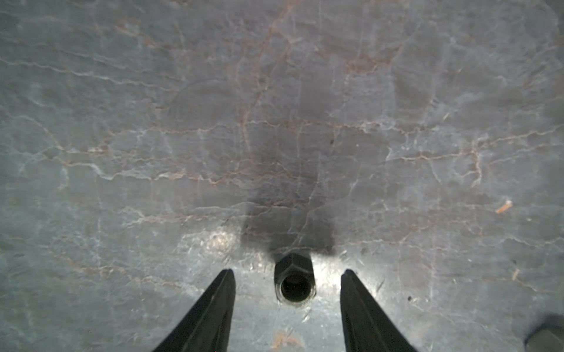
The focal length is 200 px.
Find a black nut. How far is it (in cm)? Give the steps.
Pixel: (294, 279)
Edge pixels: (274, 281), (314, 276)
Apparent size = √((314 − 274)² + (281 − 276)²) = 40 px
True size ≈ 2.0 cm
Depth = focal length × true size ÷ apparent size = 200 × 2.0 ÷ 40 = 10.0 cm
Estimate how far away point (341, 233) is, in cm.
10.6
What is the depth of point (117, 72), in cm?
9.3
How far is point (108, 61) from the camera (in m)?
0.092
